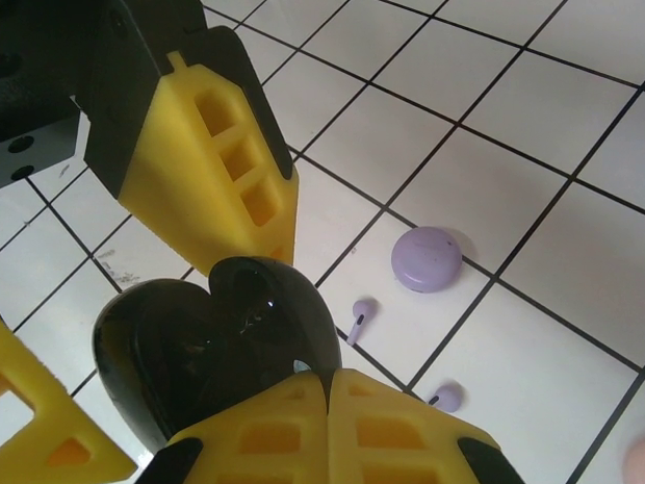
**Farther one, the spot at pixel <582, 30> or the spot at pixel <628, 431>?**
spot at pixel <582, 30>

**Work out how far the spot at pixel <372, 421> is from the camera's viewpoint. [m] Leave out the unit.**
0.070

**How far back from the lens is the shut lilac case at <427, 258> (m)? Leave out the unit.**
0.288

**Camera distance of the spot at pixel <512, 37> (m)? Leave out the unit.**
0.379

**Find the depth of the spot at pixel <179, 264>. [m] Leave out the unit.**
0.362

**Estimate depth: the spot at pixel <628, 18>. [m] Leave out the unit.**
0.357

